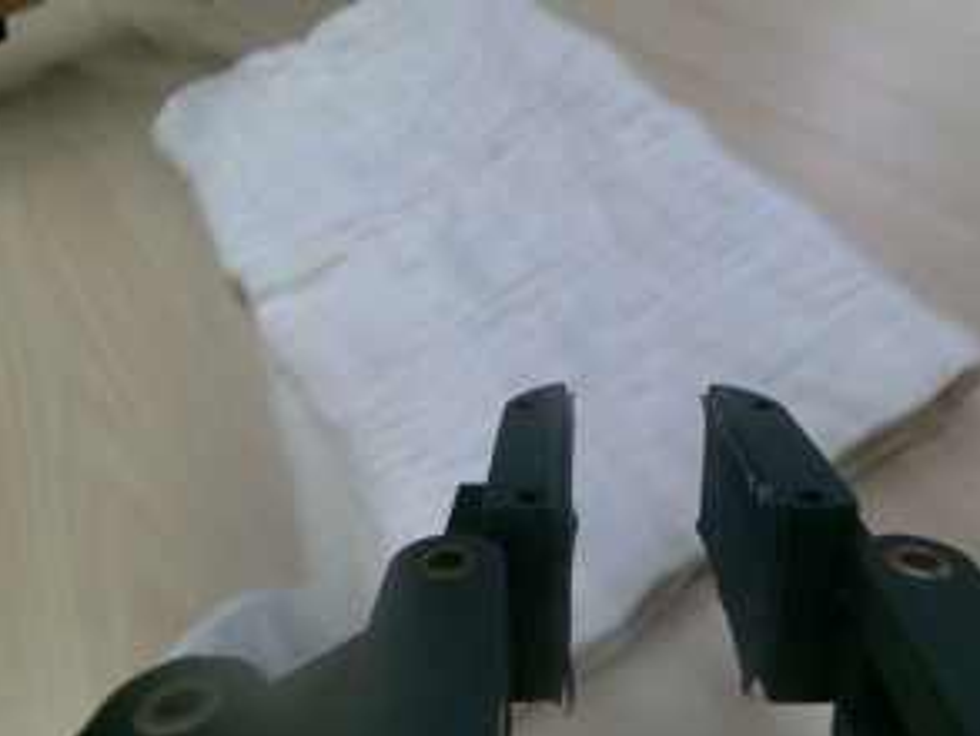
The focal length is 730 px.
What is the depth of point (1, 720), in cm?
15.2
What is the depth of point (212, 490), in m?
0.178
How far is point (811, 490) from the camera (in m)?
0.075
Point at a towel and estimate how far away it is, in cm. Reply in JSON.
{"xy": [536, 215], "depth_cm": 21.1}
